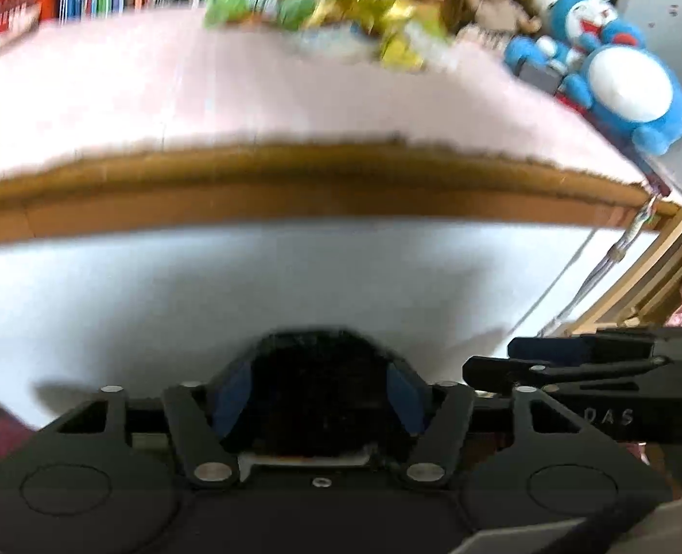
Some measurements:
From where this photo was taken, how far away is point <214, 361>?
37.9 cm

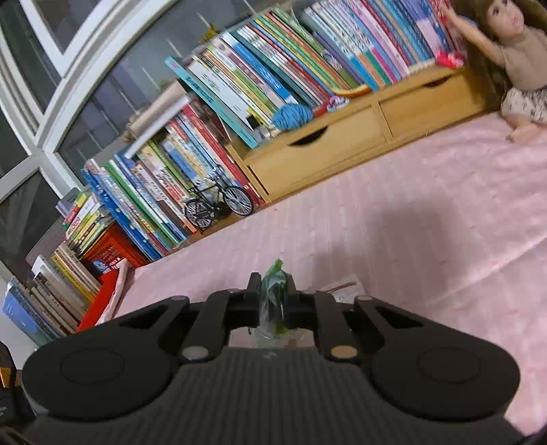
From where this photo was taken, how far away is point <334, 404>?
3.9 cm

